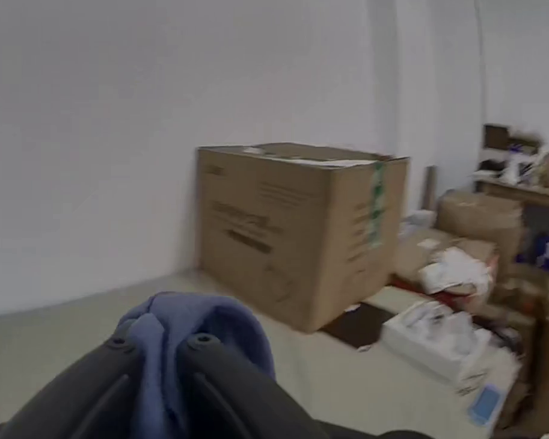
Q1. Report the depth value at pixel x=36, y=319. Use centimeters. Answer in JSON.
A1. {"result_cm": 88.2}

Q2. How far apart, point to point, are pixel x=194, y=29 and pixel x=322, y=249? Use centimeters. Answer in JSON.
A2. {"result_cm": 90.4}

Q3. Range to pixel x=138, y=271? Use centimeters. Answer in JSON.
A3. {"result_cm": 120.0}

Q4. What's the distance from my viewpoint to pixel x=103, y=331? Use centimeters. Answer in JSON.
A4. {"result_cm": 90.4}

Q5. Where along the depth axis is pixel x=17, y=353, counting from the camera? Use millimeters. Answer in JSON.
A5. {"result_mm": 712}

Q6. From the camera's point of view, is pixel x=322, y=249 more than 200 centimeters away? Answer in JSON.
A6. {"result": false}

